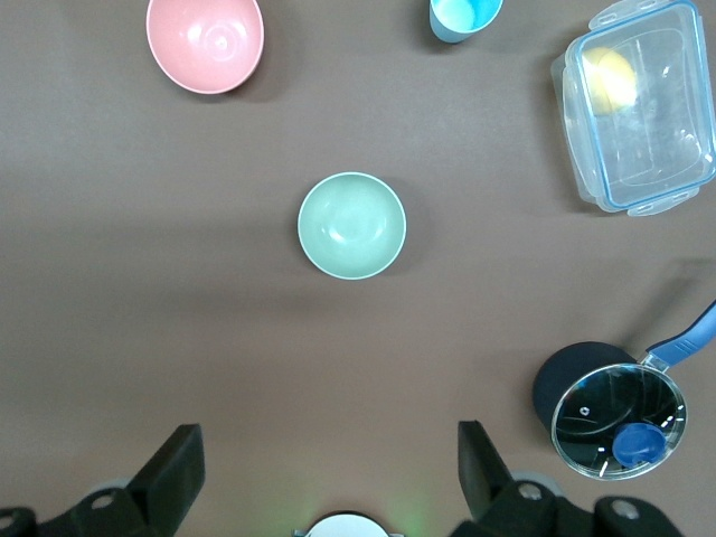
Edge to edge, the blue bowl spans 0.141 m.
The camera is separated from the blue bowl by 0.583 m.
